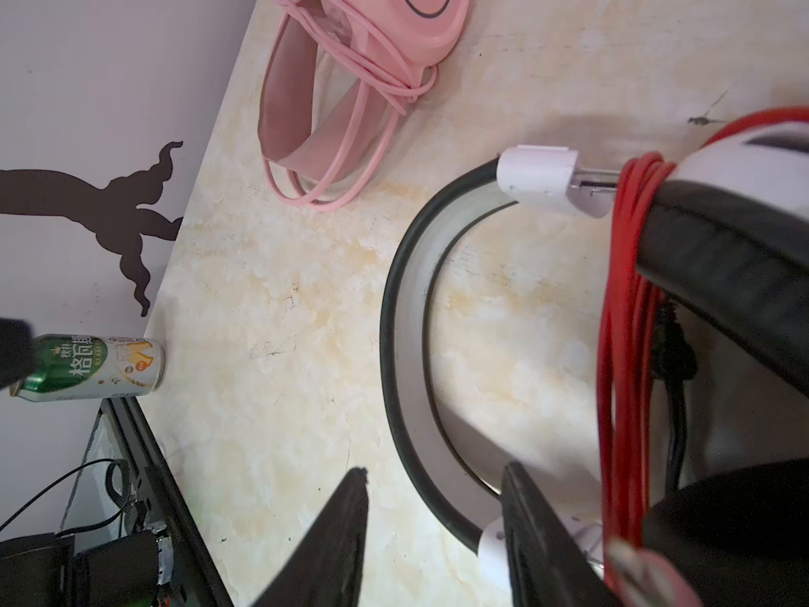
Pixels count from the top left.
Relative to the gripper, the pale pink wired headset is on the left.
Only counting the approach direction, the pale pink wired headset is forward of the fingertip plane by 17.9cm.
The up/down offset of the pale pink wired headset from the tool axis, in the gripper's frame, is 11.9cm up.
